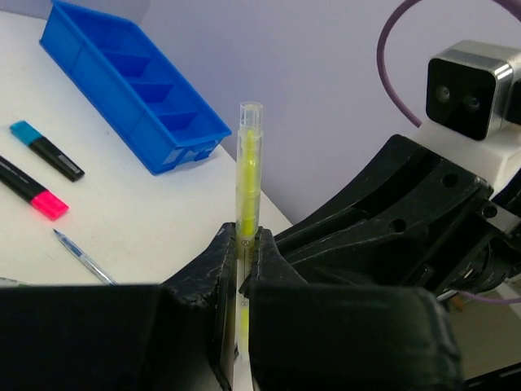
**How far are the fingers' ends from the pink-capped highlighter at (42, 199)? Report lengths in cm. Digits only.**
34.6

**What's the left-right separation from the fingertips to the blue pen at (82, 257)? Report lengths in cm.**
left: 21.0

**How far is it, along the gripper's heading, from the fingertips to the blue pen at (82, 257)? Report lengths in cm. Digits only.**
10.5

